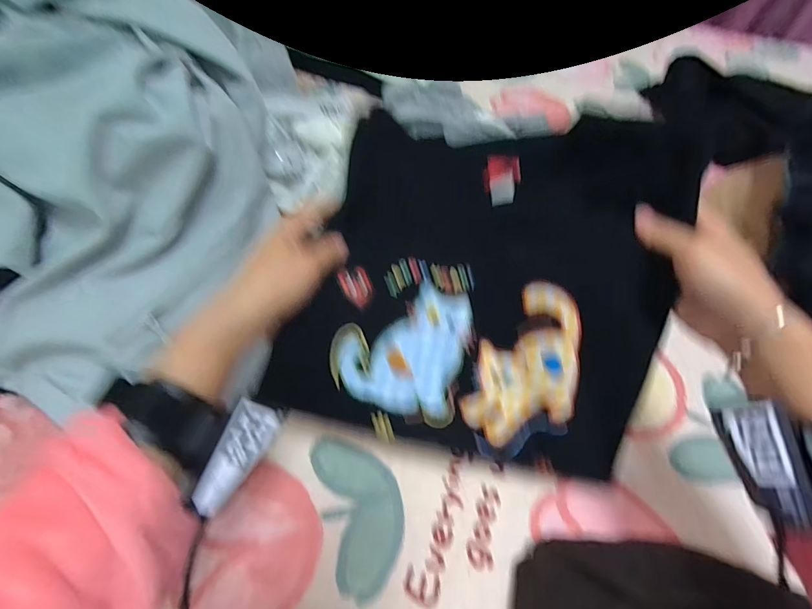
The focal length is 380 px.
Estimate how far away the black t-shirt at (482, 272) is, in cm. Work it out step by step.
Endpoints: (674, 68), (566, 476)
Actual size ≈ 37.0 cm
Size in pixels = √((674 − 566)² + (476 − 68)²) = 422 px
Depth = focal length × actual size / size in pixels = 380 × 37.0 / 422 = 33.3 cm
